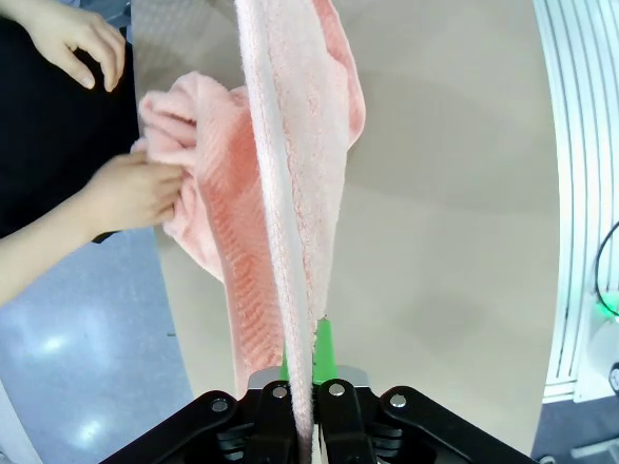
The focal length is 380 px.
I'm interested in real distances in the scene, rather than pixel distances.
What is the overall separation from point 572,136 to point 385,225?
38.4 cm

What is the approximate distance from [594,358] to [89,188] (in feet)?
2.918

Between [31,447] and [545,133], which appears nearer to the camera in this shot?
[545,133]

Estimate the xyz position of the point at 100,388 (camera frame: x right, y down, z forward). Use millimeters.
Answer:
(-1241, 920, 1903)

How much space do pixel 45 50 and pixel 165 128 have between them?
7.75 inches

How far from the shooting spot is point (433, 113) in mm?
454

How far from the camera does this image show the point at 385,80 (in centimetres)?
45.9

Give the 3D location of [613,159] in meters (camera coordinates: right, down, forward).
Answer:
(0.540, -0.133, 0.520)

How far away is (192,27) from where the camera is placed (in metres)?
0.498

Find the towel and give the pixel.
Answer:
[292,193]

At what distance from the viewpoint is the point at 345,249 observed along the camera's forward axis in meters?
0.513

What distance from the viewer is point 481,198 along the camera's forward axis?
1.512 feet

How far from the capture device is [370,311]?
523 mm

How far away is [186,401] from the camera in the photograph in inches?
69.31

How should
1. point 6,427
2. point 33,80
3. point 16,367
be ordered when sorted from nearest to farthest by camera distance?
point 33,80
point 16,367
point 6,427

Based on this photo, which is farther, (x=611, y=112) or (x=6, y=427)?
(x=6, y=427)

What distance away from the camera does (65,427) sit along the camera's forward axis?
6.911 ft

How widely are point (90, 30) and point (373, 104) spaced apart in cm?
37.1
